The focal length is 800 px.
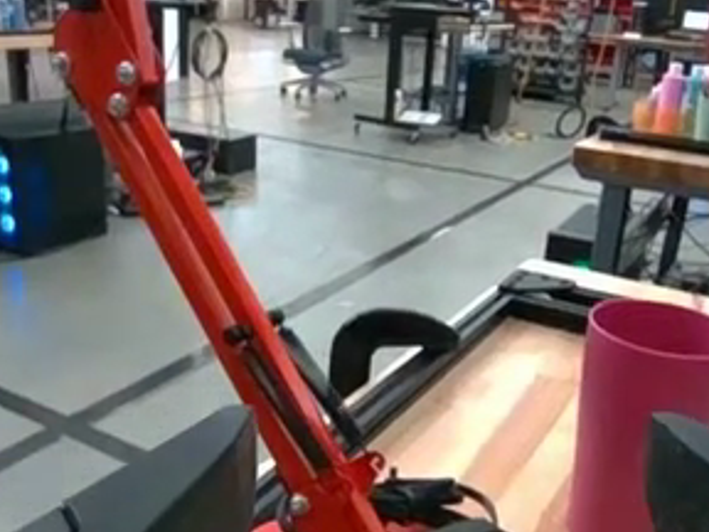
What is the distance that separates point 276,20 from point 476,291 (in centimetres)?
344.9

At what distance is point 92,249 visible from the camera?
11.159ft

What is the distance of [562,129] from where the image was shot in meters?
6.052

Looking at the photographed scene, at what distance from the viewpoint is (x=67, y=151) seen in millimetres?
3267

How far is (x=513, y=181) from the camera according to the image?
4879 millimetres

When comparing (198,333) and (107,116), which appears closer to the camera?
(107,116)

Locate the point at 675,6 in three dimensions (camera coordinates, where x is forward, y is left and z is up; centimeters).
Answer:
(537.5, -215.3, 173.1)

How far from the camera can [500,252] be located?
142.61 inches

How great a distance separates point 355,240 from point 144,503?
358.8 centimetres

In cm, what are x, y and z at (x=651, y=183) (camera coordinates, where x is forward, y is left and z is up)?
(159.9, -59.7, 16.4)

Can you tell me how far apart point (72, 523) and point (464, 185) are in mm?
4705

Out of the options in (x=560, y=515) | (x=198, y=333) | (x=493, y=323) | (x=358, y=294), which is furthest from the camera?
(x=358, y=294)

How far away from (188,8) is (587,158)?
3.028 metres

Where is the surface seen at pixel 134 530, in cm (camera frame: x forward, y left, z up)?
(7.1, 2.0, -2.4)

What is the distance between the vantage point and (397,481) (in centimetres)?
38.6

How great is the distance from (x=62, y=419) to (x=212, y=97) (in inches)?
127.16

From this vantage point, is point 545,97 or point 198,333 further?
point 545,97

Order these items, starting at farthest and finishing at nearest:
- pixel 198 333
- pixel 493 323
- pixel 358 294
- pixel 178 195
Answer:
pixel 358 294 → pixel 198 333 → pixel 493 323 → pixel 178 195

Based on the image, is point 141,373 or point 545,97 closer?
point 141,373

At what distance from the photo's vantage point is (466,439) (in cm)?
53.3

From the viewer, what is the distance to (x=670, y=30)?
5.430 meters

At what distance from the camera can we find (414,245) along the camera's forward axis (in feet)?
11.926

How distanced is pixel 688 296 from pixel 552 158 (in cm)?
471.7
